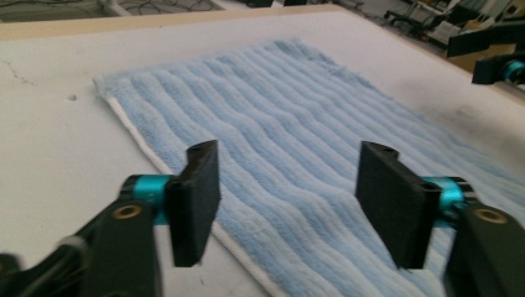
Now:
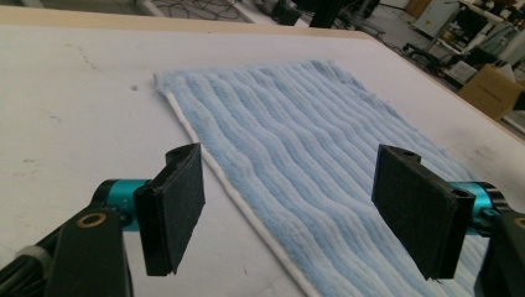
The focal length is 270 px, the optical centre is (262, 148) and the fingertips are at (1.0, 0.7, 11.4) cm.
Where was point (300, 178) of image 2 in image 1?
[262, 169]
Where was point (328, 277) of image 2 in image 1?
[296, 273]
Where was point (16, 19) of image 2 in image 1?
out of view
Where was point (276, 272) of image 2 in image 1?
[238, 277]
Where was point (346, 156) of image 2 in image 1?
[314, 137]
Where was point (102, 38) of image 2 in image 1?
[35, 49]
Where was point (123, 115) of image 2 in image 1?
[59, 129]
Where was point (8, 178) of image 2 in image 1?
out of view
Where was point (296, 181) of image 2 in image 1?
[258, 173]
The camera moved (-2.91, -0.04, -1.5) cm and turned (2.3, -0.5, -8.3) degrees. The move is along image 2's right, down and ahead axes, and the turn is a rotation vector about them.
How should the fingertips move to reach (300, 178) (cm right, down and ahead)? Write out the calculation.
Same point in image 1: (262, 169)
Lens distortion: small
Corrected for the turn = (262, 169) rotated by (-2.3, 0.5, 8.3) degrees = (261, 180)
Parallax in x = 261 − 300 = -39 px
Pixels from centre = 261 − 262 = -1 px
Depth = (focal length × move right − pixels from centre × move ahead) ÷ parallax = (270 × (-2.91) − (-1) × (-1.5)) ÷ (-39) = (-785.7 − 1.5) ÷ (-39) = -787.2 ÷ (-39) = 20.2 cm
Right of the camera = (x − centre x) × depth ÷ focal length = (300 − 262) × 20.2 ÷ 270 = 2.8 cm
Down from the camera = (y − centre y) × depth ÷ focal length = (178 − 148) × 20.2 ÷ 270 = 2.2 cm
From the fingertips = (right, down, depth) − fingertips = (2.8, 2.2, 20.2) − (1.0, 0.7, 11.4) = (1.8, 1.5, 8.8) cm
If I closed now, would that point be between the fingertips? no
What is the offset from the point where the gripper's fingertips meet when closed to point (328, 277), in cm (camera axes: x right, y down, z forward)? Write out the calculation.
Same point in image 1: (296, 273)
Lens distortion: small
Corrected for the turn = (296, 273) rotated by (-2.3, 0.5, 8.3) degrees = (280, 290)
Parallax in x = 280 − 328 = -48 px
Pixels from centre = 280 − 262 = 18 px
Depth = (focal length × move right − pixels from centre × move ahead) ÷ parallax = (270 × (-2.91) − 18 × (-1.5)) ÷ (-48) = (-785.7 − (-27)) ÷ (-48) = -758.7 ÷ (-48) = 15.8 cm
Right of the camera = (x − centre x) × depth ÷ focal length = (328 − 262) × 15.8 ÷ 270 = 3.9 cm
Down from the camera = (y − centre y) × depth ÷ focal length = (277 − 148) × 15.8 ÷ 270 = 7.5 cm
From the fingertips = (right, down, depth) − fingertips = (3.9, 7.5, 15.8) − (1.0, 0.7, 11.4) = (2.9, 6.8, 4.4) cm
If I closed now, would that point be between the fingertips? no
